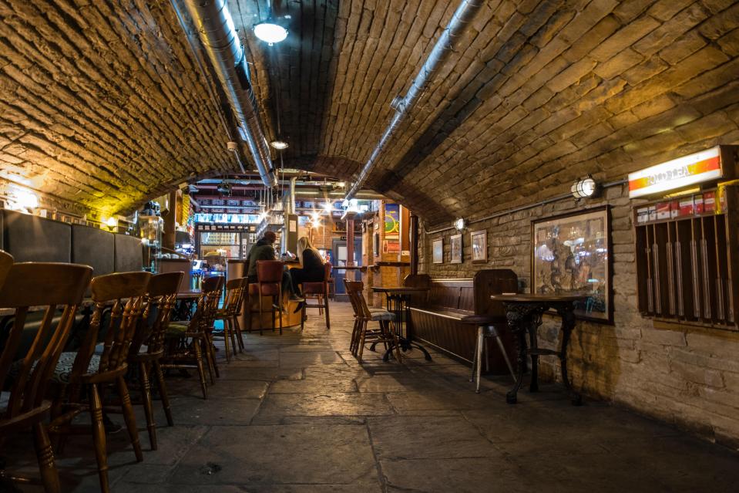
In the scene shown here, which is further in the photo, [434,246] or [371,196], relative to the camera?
[371,196]

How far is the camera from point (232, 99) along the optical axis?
4.84 m

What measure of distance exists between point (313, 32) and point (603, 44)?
8.14ft

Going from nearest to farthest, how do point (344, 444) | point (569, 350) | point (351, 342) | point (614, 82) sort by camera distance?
point (344, 444) → point (614, 82) → point (569, 350) → point (351, 342)

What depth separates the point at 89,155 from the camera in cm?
562

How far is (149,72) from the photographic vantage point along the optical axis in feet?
14.4

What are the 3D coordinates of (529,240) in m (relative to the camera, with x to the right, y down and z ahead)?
(1.89, -0.07, 5.31)

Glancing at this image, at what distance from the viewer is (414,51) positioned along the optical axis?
165 inches

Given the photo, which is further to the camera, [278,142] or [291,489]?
[278,142]

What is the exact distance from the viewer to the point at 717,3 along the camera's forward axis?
7.80ft

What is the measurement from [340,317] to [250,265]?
3.61 m

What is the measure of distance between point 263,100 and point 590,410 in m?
4.96

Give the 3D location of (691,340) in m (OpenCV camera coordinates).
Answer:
(2.25, 0.66, 3.12)

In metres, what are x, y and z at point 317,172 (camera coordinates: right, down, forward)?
(-1.07, -1.53, 9.27)

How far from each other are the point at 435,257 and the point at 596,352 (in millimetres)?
4652

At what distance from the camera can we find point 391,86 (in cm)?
496

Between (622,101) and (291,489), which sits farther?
(622,101)

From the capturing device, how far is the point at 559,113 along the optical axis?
3.92 meters

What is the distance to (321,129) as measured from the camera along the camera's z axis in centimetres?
678

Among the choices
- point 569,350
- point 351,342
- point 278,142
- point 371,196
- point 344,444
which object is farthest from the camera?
point 371,196

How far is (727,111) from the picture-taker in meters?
2.81

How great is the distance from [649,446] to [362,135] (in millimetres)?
5221

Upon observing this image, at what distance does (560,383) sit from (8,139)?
616 cm
